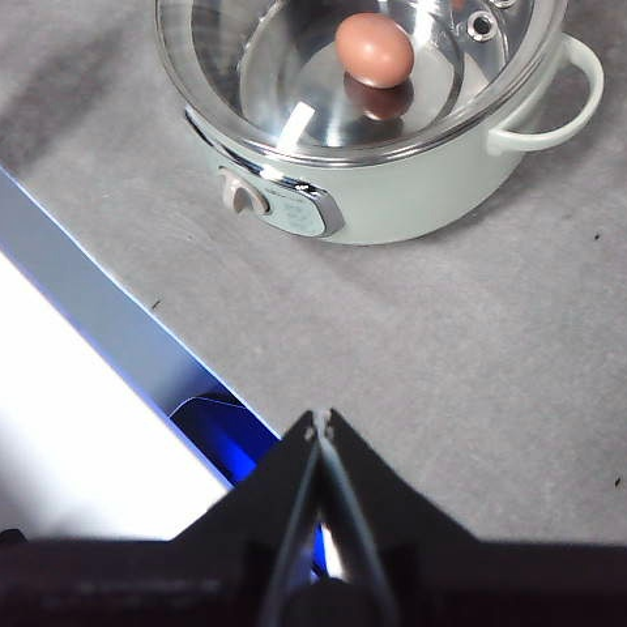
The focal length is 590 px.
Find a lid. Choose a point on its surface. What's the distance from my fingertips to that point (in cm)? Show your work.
Where the fingertips would meet: pixel (320, 425), depth ≈ 13.4 cm
Lid: pixel (285, 52), depth ≈ 45.4 cm
Forward = object depth − fingertip depth = 45.4 − 13.4 = 32.0 cm
Right of the fingertips ≈ -2.7 cm
Down from the fingertips ≈ -22.5 cm
Straight-line distance = √(forward² + right² + down²) = √(32.0² + (-2.7)² + (-22.5)²) = 39.2 cm
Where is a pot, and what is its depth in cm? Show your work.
Position in the image: (402, 196)
Opposite edges: (190, 122), (587, 122)
Span in the image = 587 − 190 = 397 px
True span ≈ 22.6 cm
Distance from the camera = focal length × true span / span in the image = 590 × 22.6 / 397 = 33.6 cm
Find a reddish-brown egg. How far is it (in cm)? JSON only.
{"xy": [372, 48], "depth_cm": 38.3}
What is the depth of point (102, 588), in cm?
5.2
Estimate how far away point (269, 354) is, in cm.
43.7
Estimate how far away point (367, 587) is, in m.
0.080
